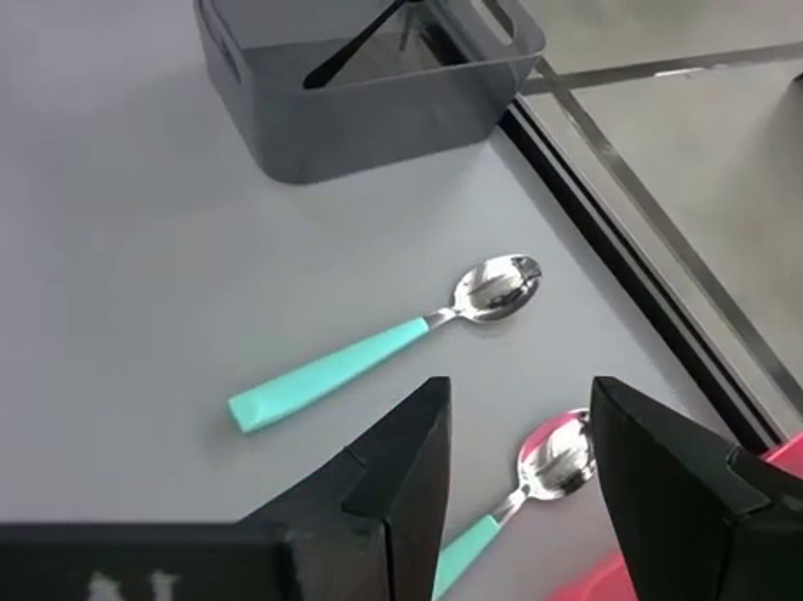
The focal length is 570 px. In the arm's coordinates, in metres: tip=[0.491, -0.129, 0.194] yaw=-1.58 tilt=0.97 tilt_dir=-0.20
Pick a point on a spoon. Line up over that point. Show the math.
Spoon: pixel (497, 286)
Going straight down, the gripper lands at: (397, 568)
Error right in the image ≈ 0.045 m
Error up in the image ≈ 0.154 m
Image right, in the arm's axes = (cos(yaw), sin(yaw)) = (cos(-1.58), sin(-1.58)) = (-0.009, -1.000)
Image up, in the arm's axes = (-sin(yaw), cos(yaw)) = (1.000, -0.009)
Move = error right × image right + error up × image up = 0.045 × (-0.009, -1.000) + 0.154 × (1.000, -0.009) = (0.154, -0.046) m
New position = tip + move = (0.491, -0.129) + (0.154, -0.046) = (0.645, -0.175) m
Distance to move = √(0.154² + (-0.046)²) = 0.161 m
Lined up before moving (within 0.02 m)? 0.161 ≥ 0.02, so no
